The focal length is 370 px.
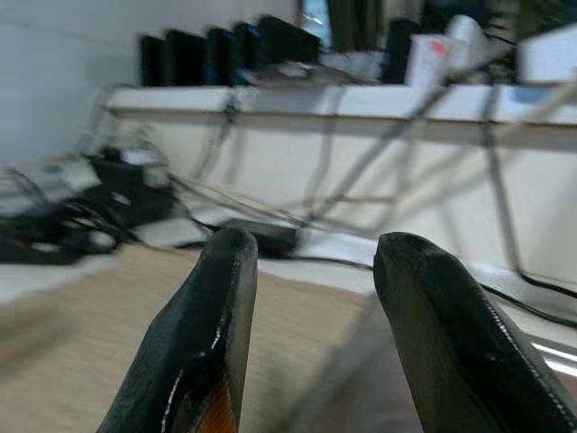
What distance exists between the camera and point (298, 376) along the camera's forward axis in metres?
0.27

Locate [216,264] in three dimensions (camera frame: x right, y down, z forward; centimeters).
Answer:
(-1.5, 1.1, 7.3)

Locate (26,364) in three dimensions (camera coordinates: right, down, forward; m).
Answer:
(-0.197, 0.115, 0.269)

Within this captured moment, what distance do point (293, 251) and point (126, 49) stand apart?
0.65m

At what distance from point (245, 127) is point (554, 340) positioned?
0.45 meters

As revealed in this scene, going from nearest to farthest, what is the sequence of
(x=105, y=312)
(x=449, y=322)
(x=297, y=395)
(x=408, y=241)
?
(x=449, y=322)
(x=408, y=241)
(x=297, y=395)
(x=105, y=312)

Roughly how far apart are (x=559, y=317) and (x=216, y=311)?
42.4cm

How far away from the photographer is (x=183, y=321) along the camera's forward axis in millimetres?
61

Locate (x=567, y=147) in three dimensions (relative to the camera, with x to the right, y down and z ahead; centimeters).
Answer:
(27.1, -6.3, 35.1)

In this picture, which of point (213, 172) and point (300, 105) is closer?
point (300, 105)

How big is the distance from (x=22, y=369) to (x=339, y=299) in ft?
0.90

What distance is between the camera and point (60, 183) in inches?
23.88

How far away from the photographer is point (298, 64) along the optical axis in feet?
1.48

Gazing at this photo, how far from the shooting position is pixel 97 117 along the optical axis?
2.515 feet

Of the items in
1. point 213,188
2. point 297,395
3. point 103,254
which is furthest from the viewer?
point 213,188

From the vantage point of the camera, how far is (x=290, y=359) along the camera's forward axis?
0.28 m

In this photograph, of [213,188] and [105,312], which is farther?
[213,188]

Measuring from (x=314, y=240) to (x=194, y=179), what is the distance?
255 millimetres

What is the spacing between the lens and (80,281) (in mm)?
400

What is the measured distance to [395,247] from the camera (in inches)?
3.49

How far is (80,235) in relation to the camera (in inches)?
19.72

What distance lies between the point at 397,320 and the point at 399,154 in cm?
37.4

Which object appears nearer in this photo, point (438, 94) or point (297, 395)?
point (297, 395)
